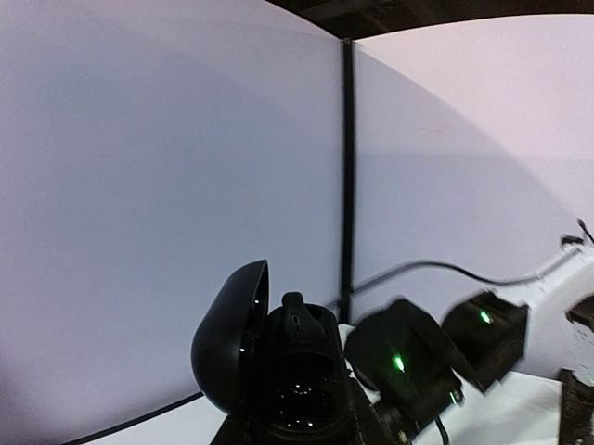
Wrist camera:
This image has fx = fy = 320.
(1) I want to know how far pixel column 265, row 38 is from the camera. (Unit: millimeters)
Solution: ~696 millimeters
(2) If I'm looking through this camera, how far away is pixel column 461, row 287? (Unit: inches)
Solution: ~30.6 inches
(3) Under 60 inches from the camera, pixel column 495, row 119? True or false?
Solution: true
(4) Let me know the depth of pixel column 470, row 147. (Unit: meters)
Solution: ~0.724 meters
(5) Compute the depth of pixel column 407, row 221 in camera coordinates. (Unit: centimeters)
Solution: ~88.0 centimeters
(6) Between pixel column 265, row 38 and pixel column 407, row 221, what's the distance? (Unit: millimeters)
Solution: ~631 millimeters
